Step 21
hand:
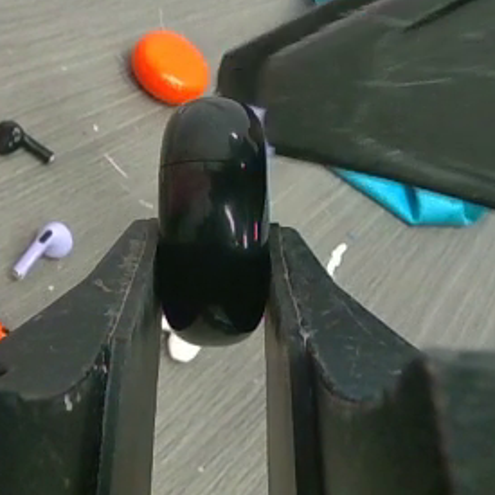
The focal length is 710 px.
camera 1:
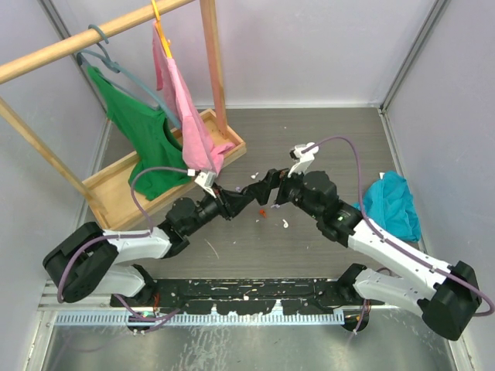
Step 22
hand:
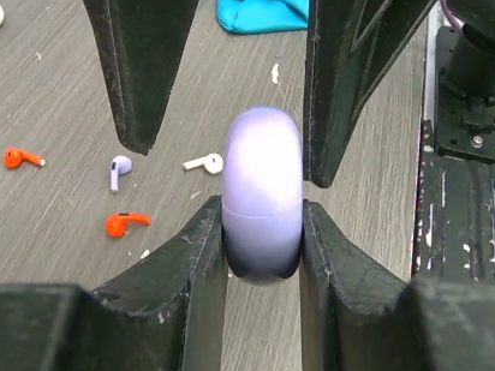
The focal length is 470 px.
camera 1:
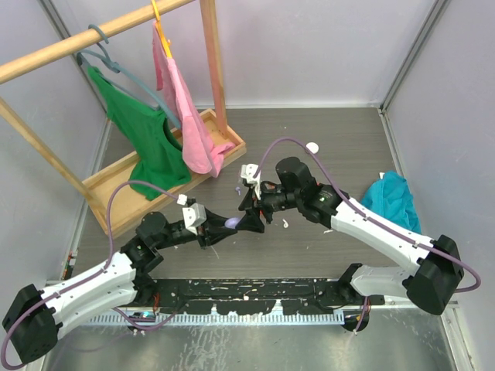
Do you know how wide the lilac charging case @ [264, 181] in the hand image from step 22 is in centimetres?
2.0 centimetres
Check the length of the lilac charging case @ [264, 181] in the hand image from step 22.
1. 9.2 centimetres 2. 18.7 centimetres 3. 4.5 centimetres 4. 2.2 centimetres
3. 4.5 centimetres
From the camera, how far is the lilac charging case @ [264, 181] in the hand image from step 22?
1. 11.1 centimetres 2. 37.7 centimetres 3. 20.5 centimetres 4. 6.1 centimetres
1. 11.1 centimetres
